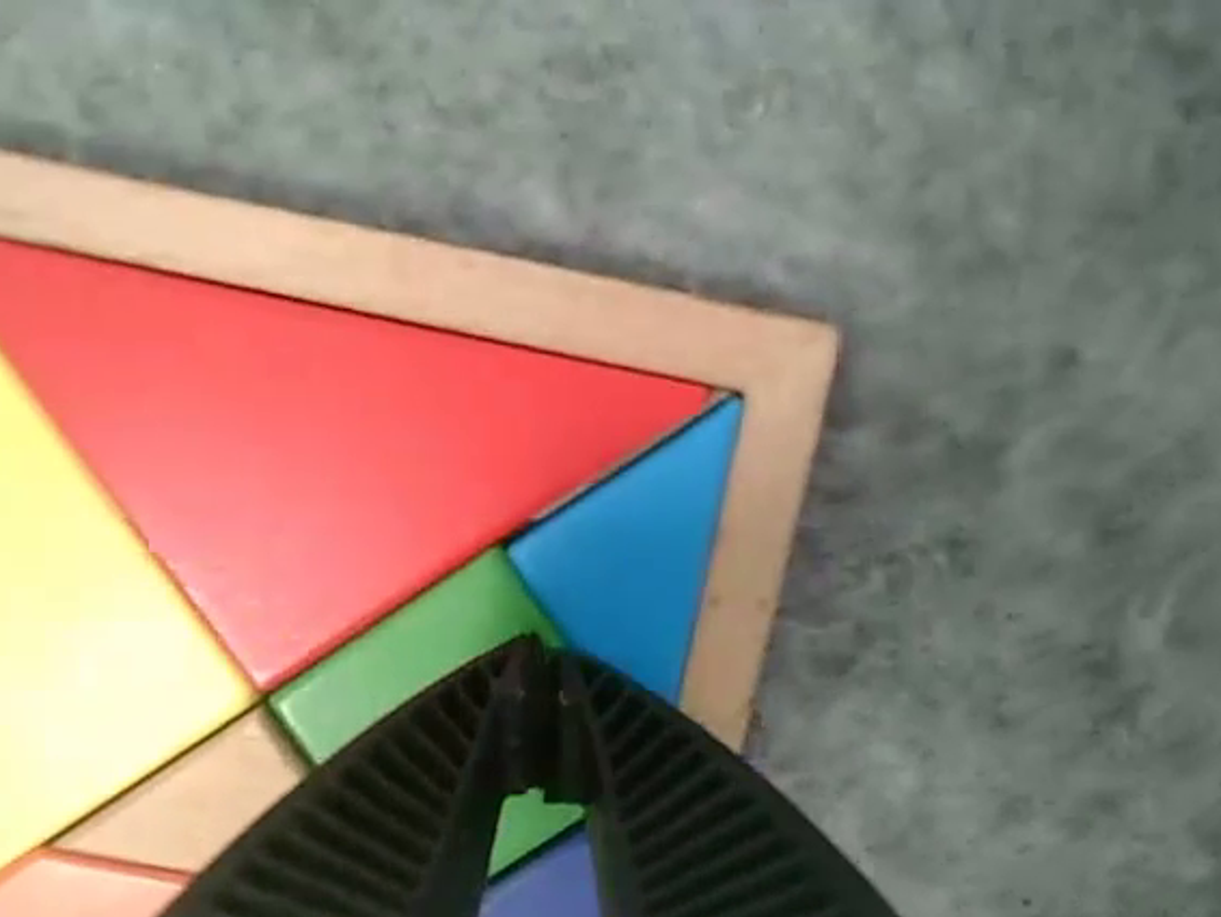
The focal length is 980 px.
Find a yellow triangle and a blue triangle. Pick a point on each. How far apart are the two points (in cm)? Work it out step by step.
Yellow triangle: at (63, 669), depth ≈ 12.7 cm
Blue triangle: at (613, 562), depth ≈ 12.7 cm
Difference in the image plane ≈ 7.3 cm
Depth difference = 12.7 - 12.7 = 0.0 cm
Straight-line distance = √(difference in the image plane² + depth difference²) = √(7.3² + 0.0²) = 7.3 cm
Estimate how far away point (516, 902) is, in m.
0.14
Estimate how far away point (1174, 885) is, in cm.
13.9
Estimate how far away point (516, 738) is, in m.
0.11
